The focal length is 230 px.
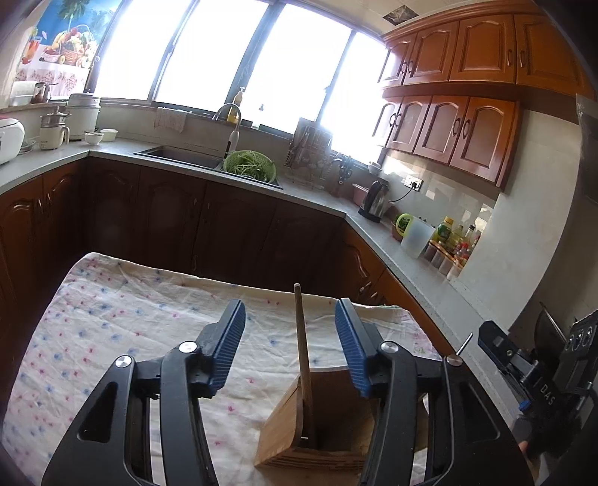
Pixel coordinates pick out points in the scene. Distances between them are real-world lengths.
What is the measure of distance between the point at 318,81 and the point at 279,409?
1.938m

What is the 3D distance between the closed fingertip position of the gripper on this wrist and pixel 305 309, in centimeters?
32.5

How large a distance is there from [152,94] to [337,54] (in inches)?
58.82

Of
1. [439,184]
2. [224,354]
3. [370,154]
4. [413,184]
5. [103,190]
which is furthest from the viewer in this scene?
[370,154]

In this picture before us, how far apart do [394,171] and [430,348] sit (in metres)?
1.585

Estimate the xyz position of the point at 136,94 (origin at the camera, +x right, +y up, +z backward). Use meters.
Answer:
(-1.187, 1.187, -1.233)

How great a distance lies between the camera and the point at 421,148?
1036 mm

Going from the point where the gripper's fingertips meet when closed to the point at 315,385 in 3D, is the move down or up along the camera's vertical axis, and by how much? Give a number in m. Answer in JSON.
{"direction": "down", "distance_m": 0.082}

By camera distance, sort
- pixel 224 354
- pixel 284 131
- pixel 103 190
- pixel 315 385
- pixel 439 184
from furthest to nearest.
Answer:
pixel 284 131
pixel 439 184
pixel 103 190
pixel 315 385
pixel 224 354

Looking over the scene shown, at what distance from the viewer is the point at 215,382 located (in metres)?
0.068

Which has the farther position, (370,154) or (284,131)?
(370,154)

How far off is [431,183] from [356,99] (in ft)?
3.041

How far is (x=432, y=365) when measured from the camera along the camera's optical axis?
0.224 ft

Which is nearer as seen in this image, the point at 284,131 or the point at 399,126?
the point at 399,126

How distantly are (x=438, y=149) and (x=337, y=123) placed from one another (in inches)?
37.24

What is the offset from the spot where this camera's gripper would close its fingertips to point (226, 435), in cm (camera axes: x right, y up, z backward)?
(-7.2, -18.8, -6.5)

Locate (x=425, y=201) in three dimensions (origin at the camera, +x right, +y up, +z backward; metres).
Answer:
(0.903, 0.285, -1.299)

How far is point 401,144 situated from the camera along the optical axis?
1202 millimetres

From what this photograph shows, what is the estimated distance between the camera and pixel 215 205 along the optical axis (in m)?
1.056

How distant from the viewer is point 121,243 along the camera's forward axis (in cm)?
103.8

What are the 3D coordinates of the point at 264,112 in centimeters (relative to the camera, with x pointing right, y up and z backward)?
(-17.2, 97.2, -148.5)

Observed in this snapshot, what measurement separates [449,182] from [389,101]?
76.5 cm

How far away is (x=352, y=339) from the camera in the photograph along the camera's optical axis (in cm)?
8.6

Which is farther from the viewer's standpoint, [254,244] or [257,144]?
[257,144]

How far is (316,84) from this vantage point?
4.830ft

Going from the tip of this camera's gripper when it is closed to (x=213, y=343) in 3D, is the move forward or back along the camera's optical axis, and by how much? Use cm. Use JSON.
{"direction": "back", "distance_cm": 5.0}

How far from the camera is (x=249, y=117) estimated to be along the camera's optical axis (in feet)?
4.679
